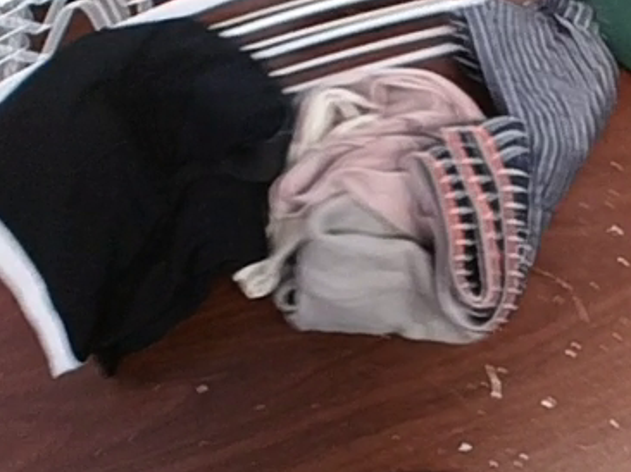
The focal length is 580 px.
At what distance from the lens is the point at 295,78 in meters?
0.347

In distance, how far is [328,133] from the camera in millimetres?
255

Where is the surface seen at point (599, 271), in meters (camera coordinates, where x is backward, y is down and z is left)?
(-0.270, 0.017, -0.144)

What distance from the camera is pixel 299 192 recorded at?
0.245 metres

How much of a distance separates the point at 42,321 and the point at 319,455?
0.487 ft

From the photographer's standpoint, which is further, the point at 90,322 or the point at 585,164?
the point at 585,164

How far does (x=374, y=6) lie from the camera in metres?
0.363

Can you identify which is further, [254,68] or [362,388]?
[362,388]

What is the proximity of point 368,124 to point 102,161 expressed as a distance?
0.386 ft

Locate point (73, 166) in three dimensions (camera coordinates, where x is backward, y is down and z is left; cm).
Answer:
(-23.7, -3.1, 10.6)

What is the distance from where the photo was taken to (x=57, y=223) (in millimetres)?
247

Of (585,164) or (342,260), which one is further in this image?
(585,164)

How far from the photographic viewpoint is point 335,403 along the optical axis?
26.7 centimetres

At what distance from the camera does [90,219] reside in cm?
25.1

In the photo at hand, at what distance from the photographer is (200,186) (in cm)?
26.1

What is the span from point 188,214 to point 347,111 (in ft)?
0.279

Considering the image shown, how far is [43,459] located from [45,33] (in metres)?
0.306

